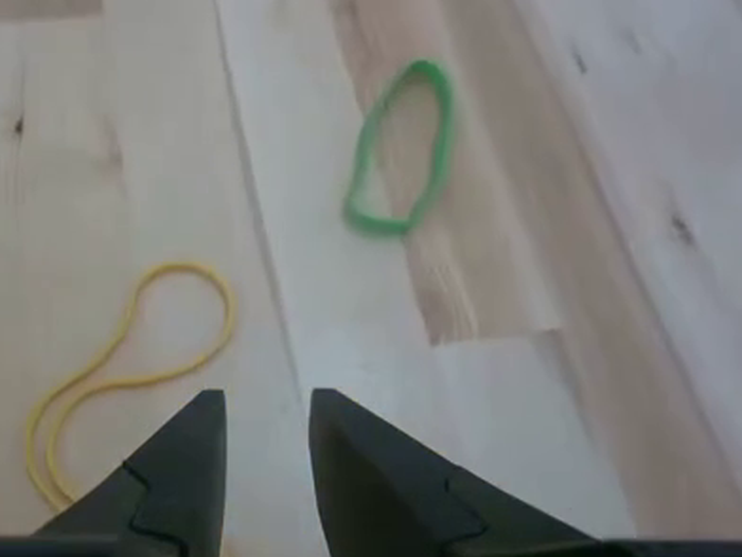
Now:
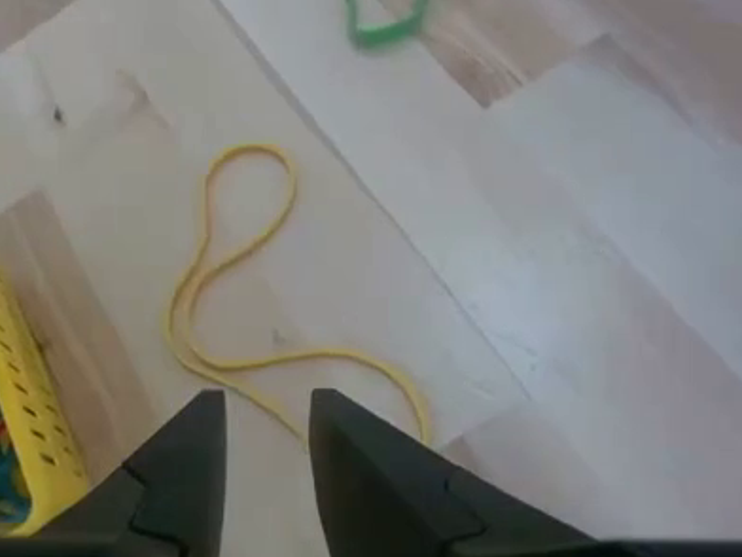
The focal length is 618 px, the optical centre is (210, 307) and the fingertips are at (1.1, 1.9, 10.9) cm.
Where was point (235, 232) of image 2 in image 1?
[146, 354]
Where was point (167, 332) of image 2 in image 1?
[29, 428]
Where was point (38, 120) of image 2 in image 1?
out of view
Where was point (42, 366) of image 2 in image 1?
out of view
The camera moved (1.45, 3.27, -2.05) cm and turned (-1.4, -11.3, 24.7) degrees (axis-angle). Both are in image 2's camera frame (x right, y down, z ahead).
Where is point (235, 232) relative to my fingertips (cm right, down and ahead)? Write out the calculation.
Match in image 1: (146, 354)
Lens distortion: small
Corrected for the turn = (146, 354) rotated by (1.4, 11.3, -24.7) degrees = (287, 336)
Shift in y = 336 - 232 = 104 px
Pixels from centre = 336 - 307 = 29 px
Depth = (focal length * move down - pixels from centre * move ahead) / shift = (618 * 3.27 - 29 * (-2.05)) / 104 = (2020.86 - (-59.45)) / 104 = 2080.31 / 104 = 20.0 cm
Right of the camera = (x - centre x) * depth / focal length = (235 - 210) * 20.0 / 618 = 0.8 cm
Down from the camera = (y - centre y) * depth / focal length = (232 - 307) * 20.0 / 618 = -2.4 cm
From the fingertips = (right, down, depth) - fingertips = (0.8, -2.4, 20.0) - (1.1, 1.9, 10.9) = (-0.3, -4.3, 9.1) cm
Would closing now pinch that exact spot? no
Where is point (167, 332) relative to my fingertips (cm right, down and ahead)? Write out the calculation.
Match in image 1: (29, 428)
Lens distortion: small
Corrected for the turn = (29, 428) rotated by (1.4, 11.3, -24.7) degrees = (214, 447)
Shift in y = 447 - 332 = 115 px
Pixels from centre = 447 - 307 = 140 px
Depth = (focal length * move down - pixels from centre * move ahead) / shift = (618 * 3.27 - 140 * (-2.05)) / 115 = (2020.86 - (-287)) / 115 = 2307.86 / 115 = 20.1 cm
Right of the camera = (x - centre x) * depth / focal length = (167 - 210) * 20.1 / 618 = -1.4 cm
Down from the camera = (y - centre y) * depth / focal length = (332 - 307) * 20.1 / 618 = 0.8 cm
From the fingertips = (right, down, depth) - fingertips = (-1.4, 0.8, 20.1) - (1.1, 1.9, 10.9) = (-2.5, -1.1, 9.2) cm
Would closing now pinch that exact spot? no
